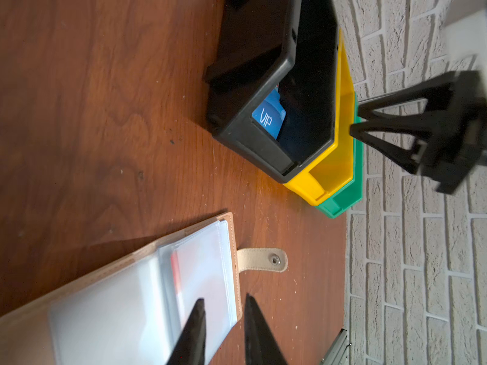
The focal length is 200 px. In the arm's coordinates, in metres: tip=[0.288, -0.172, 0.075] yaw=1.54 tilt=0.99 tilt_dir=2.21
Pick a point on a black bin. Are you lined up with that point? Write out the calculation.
Black bin: pixel (279, 37)
Where the gripper would land if lowered straight down: (153, 280)
Error right in the picture ≈ 0.041 m
Error up in the picture ≈ 0.143 m
Picture right, in the arm's axes = (cos(yaw), sin(yaw)) = (cos(1.54), sin(1.54)) = (0.031, 1.000)
Picture up, in the arm's axes = (-sin(yaw), cos(yaw)) = (-1.000, 0.031)
Move = error right * picture right + error up * picture up = 0.041 * (0.031, 1.000) + 0.143 * (-1.000, 0.031) = (-0.142, 0.045) m
Goal = tip + move = (0.288, -0.172) + (-0.142, 0.045) = (0.146, -0.127) m
Length of the move = sqrt((-0.142)^2 + 0.045^2) = 0.149 m
Lined up (within 0.02 m)? 0.149 >= 0.02, so no
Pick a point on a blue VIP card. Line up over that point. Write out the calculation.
Blue VIP card: pixel (269, 114)
Where the gripper would land if lowered straight down: (153, 280)
Error right in the picture ≈ 0.117 m
Error up in the picture ≈ 0.135 m
Picture right, in the arm's axes = (cos(yaw), sin(yaw)) = (cos(1.54), sin(1.54)) = (0.031, 1.000)
Picture up, in the arm's axes = (-sin(yaw), cos(yaw)) = (-1.000, 0.031)
Move = error right * picture right + error up * picture up = 0.117 * (0.031, 1.000) + 0.135 * (-1.000, 0.031) = (-0.131, 0.121) m
Goal = tip + move = (0.288, -0.172) + (-0.131, 0.121) = (0.157, -0.051) m
Length of the move = sqrt((-0.131)^2 + 0.121^2) = 0.178 m
Lined up already (within 0.02 m)? 0.178 >= 0.02, so no
